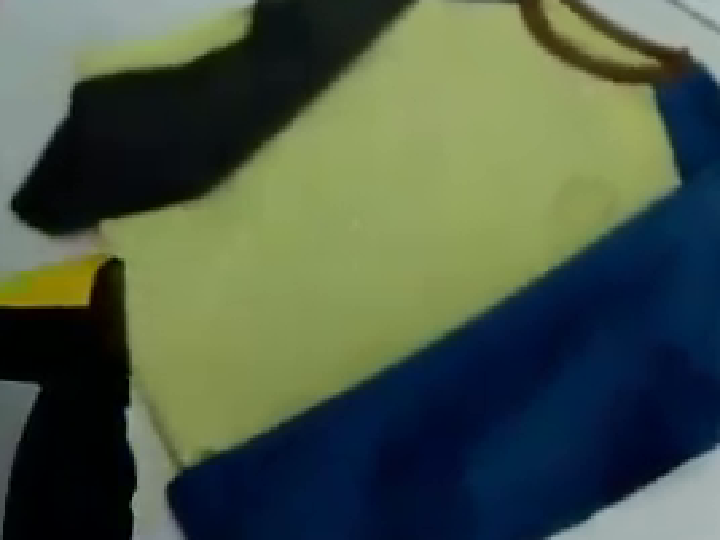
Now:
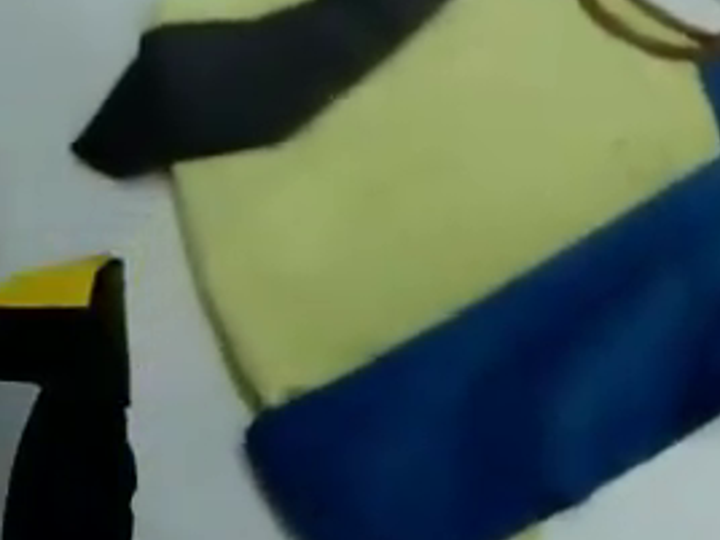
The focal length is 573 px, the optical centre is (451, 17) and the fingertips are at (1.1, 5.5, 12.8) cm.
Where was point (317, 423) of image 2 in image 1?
[234, 482]
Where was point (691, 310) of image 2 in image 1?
[633, 364]
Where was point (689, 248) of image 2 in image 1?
[637, 294]
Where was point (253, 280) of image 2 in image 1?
[177, 339]
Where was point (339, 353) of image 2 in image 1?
[259, 412]
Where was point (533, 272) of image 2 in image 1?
[468, 324]
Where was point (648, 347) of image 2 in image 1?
[579, 409]
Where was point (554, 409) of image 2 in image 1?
[471, 475]
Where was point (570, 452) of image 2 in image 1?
[486, 518]
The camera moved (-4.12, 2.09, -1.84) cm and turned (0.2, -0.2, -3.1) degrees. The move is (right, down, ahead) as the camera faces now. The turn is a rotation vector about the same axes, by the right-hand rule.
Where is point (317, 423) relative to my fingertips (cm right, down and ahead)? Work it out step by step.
In image 1: (234, 482)
Lens distortion: too large to triangulate
Depth: about 16.5 cm
Right of the camera: about -4.8 cm
Down from the camera: about 14.7 cm
From the fingertips = (right, down, depth) - fingertips = (-4.8, 14.7, 16.5) - (1.1, 5.5, 12.8) = (-5.9, 9.2, 3.7) cm
If I closed now, would that point be between the fingertips? no
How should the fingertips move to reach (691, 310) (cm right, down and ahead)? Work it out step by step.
In image 1: (633, 364)
Lens distortion: too large to triangulate
Depth: about 22.6 cm
Right of the camera: about 11.3 cm
Down from the camera: about 13.7 cm
From the fingertips = (right, down, depth) - fingertips = (11.3, 13.7, 22.6) - (1.1, 5.5, 12.8) = (10.2, 8.2, 9.8) cm
If I closed now, would that point be between the fingertips? no
